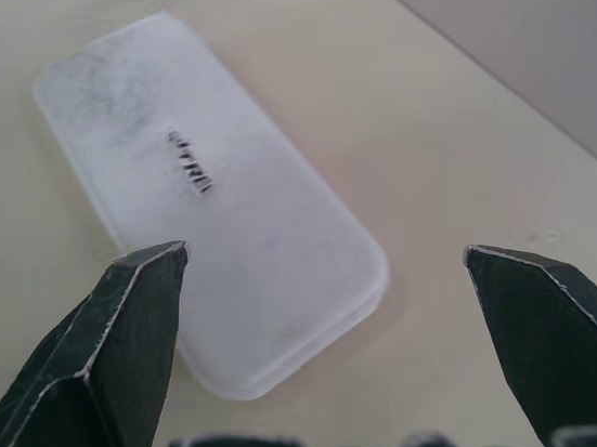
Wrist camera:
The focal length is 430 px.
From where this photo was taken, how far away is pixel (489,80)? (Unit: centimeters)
~24.3 centimeters
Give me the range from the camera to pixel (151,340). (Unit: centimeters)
~7.5 centimeters
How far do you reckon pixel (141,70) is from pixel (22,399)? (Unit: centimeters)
~21.8 centimeters
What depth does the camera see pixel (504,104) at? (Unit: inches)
~9.3 inches
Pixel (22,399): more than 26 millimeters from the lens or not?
yes
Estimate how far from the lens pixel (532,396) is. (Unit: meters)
~0.078 meters
